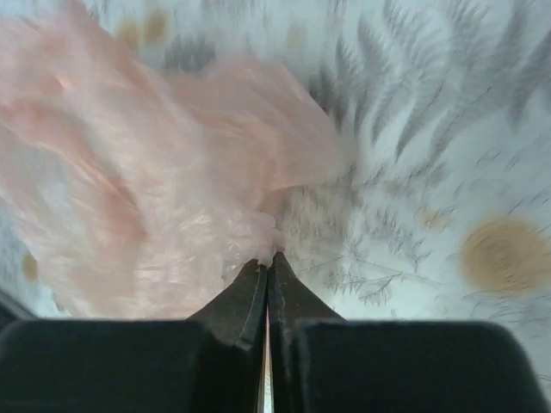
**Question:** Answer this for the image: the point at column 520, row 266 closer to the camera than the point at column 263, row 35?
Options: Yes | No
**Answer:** Yes

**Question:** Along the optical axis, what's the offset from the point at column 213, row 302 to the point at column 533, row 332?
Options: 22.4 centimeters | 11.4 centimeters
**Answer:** 11.4 centimeters

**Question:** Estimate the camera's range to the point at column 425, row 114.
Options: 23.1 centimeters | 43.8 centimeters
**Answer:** 23.1 centimeters

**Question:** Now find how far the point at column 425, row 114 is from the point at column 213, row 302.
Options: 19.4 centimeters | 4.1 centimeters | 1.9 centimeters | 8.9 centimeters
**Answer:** 19.4 centimeters

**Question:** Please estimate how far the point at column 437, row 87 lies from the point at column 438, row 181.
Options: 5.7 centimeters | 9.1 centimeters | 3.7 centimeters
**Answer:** 5.7 centimeters

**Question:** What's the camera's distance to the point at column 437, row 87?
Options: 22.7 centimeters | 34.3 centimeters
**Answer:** 22.7 centimeters

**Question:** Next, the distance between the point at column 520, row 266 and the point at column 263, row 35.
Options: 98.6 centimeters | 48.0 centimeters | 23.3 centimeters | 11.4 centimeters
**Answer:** 23.3 centimeters

